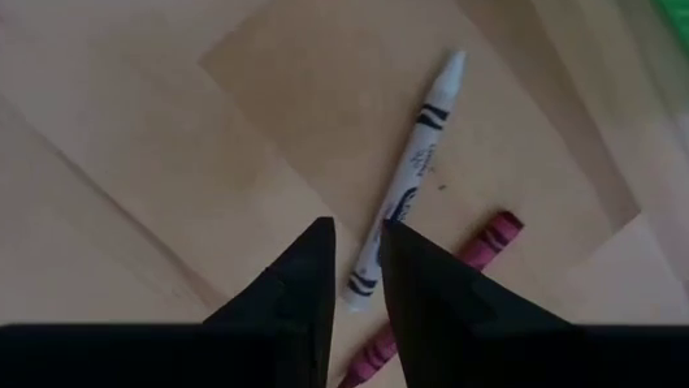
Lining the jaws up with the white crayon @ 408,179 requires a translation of 0.7 in right and 0.1 in up.
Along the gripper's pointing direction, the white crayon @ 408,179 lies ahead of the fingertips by 1.2 in.
